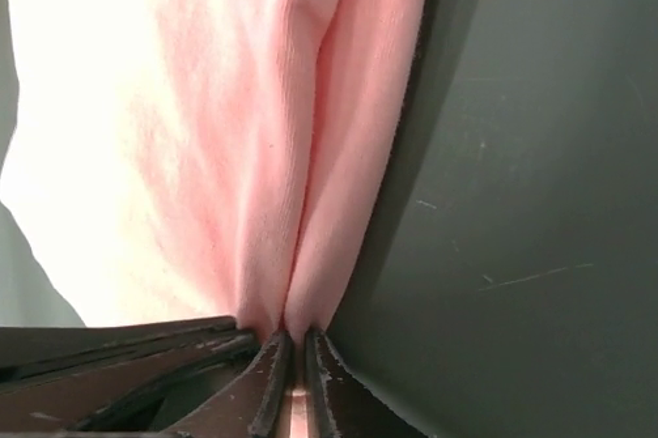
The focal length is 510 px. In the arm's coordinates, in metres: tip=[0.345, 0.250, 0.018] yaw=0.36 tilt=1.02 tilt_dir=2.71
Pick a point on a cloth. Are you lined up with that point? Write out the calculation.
Cloth: at (211, 97)
Spot straight below the gripper: (298, 341)
Gap right in the image ≈ -0.021 m
Gap up in the image ≈ 0.068 m
Image right, in the arm's axes = (cos(yaw), sin(yaw)) = (cos(0.36), sin(0.36)) = (0.936, 0.352)
Image up, in the arm's axes = (-sin(yaw), cos(yaw)) = (-0.352, 0.936)
Move = gap right · image right + gap up · image up = -0.021 · (0.936, 0.352) + 0.068 · (-0.352, 0.936) = (-0.044, 0.056) m
New position = tip + move = (0.345, 0.250) + (-0.044, 0.056) = (0.301, 0.306) m
Length of the move = √((-0.044)² + 0.056²) = 0.071 m
Lined up (within 0.02 m)? 0.071 ≥ 0.02, so no
